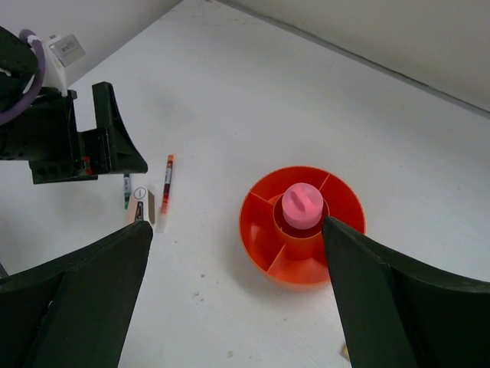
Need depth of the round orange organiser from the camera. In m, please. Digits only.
0.360
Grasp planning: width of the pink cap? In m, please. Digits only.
0.040
